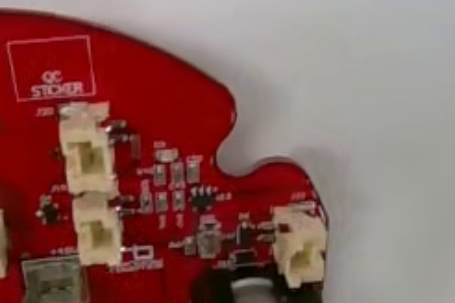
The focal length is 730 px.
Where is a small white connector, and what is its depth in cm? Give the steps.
Position in the image: (300, 246)
Opposite edges: (299, 211), (299, 285)
Size in the image = 285 - 211 = 74 px
Physical size ≈ 1.0 cm
Distance from the camera = focal length * physical size / size in the image = 730 * 1.0 / 74 = 9.9 cm
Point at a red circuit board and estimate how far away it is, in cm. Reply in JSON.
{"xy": [165, 126], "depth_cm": 9.0}
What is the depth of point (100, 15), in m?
0.10
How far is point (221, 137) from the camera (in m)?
0.09
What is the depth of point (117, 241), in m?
0.09
